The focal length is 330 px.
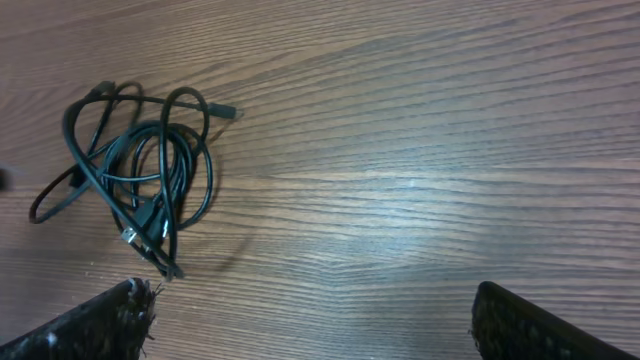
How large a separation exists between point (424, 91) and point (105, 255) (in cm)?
34.1

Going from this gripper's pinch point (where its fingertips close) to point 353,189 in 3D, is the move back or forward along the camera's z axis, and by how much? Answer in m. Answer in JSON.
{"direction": "forward", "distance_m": 0.171}

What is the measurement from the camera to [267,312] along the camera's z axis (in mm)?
267

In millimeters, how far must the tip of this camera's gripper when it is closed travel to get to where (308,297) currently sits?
176

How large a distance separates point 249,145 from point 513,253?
0.230m

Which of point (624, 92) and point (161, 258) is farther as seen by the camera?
point (161, 258)

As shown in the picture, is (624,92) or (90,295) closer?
(624,92)

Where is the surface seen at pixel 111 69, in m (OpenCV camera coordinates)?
(-0.238, -0.126, 0.373)

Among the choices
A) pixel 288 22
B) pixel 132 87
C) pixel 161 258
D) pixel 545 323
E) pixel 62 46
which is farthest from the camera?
pixel 62 46

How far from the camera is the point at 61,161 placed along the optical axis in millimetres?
367

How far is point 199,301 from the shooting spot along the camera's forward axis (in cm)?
28.6

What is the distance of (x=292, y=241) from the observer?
0.893 feet

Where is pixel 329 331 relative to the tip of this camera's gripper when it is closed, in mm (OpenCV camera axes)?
(10, 84, 155)

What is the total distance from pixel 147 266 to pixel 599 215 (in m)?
0.368

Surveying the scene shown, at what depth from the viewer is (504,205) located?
23.3 centimetres

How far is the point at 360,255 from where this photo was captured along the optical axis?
0.254m

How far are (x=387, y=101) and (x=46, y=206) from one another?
385 millimetres

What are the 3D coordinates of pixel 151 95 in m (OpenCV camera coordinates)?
(-0.178, -0.089, 0.348)

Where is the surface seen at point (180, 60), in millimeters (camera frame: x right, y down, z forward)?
(-146, -126, 346)

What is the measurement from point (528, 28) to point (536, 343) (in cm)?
26.5

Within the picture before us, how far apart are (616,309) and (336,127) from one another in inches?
8.97

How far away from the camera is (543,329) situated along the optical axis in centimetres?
6.7

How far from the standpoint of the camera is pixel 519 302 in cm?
7.8

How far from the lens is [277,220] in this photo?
11.00 inches

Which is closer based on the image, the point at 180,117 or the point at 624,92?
the point at 624,92

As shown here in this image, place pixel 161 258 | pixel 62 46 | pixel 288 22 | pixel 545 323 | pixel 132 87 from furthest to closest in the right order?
pixel 62 46 → pixel 132 87 → pixel 288 22 → pixel 161 258 → pixel 545 323

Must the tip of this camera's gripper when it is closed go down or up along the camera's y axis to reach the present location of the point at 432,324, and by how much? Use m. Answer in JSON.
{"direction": "down", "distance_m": 0.070}
